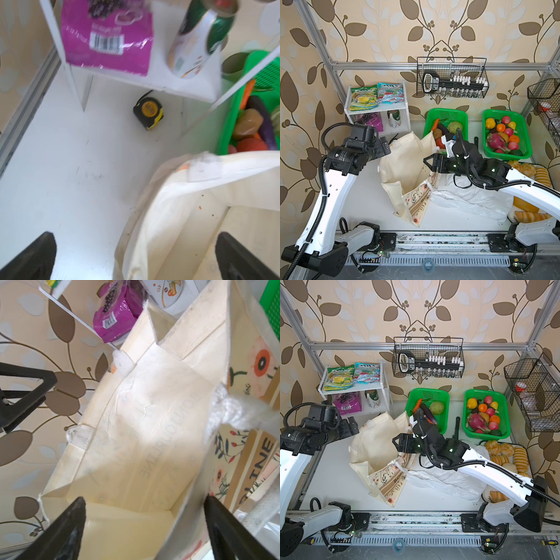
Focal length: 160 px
Before approaching the purple grape-print pouch at (107, 38), the arm must first move 4 centimeters left and 11 centimeters up.
Ignoring sideways offset, the purple grape-print pouch at (107, 38) is ahead of the fingertips along the gripper's pointing direction by 21 centimeters.
